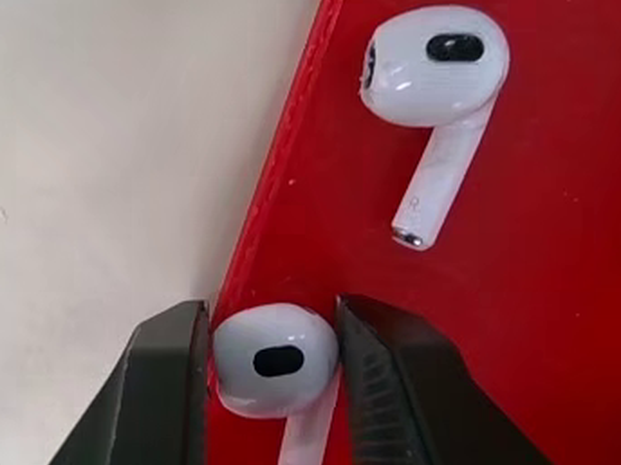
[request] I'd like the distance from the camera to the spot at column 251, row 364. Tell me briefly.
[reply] It's 3.7 inches away.
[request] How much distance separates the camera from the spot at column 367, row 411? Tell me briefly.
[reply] 3.3 inches, roughly.
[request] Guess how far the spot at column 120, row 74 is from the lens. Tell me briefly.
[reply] 4.1 inches.
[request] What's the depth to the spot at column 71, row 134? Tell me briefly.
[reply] Estimated at 4.1 inches.
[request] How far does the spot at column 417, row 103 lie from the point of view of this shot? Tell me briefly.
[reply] I'd estimate 3.7 inches.
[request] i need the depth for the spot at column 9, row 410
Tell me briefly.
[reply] Roughly 4.3 inches from the viewpoint.
